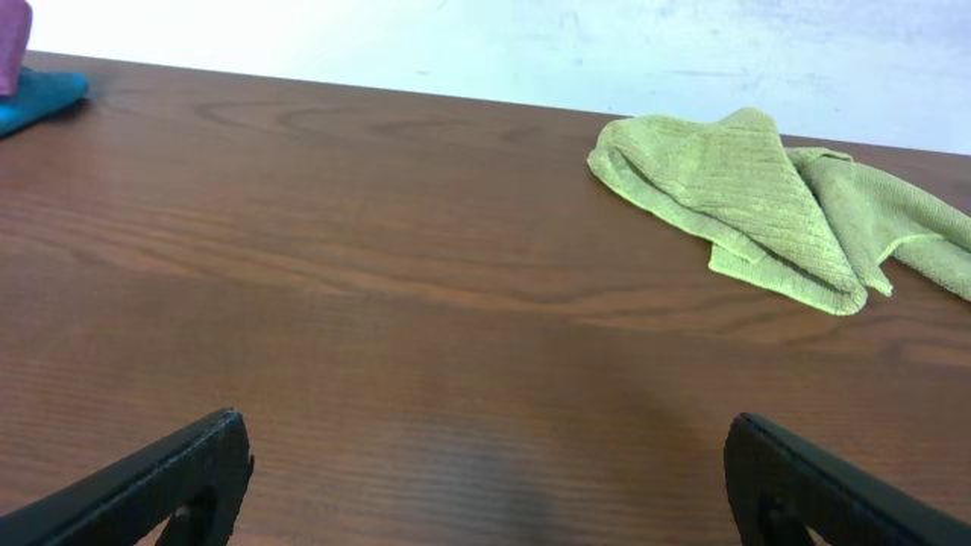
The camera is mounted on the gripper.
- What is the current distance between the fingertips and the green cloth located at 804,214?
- Something like 35.6 cm.
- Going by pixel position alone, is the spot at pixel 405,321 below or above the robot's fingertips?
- In the shot, the spot at pixel 405,321 is above the robot's fingertips.
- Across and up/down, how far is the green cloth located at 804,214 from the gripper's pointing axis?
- Go 23.2 cm to the right and 3.8 cm down.
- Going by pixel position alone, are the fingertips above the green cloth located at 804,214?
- No.
